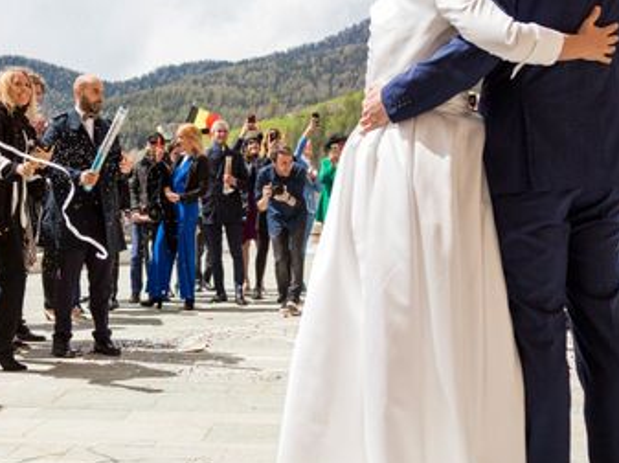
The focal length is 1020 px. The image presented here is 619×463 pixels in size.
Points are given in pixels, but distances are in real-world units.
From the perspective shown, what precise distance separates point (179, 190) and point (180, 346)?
14.0 feet

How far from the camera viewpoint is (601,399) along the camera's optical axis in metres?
3.34

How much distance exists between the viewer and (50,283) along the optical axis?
935 cm

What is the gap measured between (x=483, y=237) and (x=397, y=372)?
0.50 metres

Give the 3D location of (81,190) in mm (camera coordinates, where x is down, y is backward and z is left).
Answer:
(-304, -7480, 1693)

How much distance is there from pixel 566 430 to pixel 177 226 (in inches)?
372

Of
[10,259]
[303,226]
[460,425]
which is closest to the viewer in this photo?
[460,425]

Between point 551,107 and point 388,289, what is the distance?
0.75m

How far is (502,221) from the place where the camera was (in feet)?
10.5

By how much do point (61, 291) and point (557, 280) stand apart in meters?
5.00

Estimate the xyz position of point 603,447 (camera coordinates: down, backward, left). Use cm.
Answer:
(67, -333, -91)

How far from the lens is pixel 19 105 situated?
285 inches

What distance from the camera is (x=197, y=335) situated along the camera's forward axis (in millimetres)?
9109

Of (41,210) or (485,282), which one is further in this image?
(41,210)

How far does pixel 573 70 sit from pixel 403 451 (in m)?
1.26

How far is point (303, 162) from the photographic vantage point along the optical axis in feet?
38.5

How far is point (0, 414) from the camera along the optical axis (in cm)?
534

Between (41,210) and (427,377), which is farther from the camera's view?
(41,210)

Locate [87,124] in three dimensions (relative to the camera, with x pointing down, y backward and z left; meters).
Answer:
(-0.82, -7.64, 1.69)

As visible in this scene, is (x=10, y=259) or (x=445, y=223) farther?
(x=10, y=259)

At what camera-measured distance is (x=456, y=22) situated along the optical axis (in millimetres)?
3076

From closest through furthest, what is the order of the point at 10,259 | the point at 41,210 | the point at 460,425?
the point at 460,425 < the point at 10,259 < the point at 41,210

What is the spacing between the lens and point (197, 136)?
12.4m
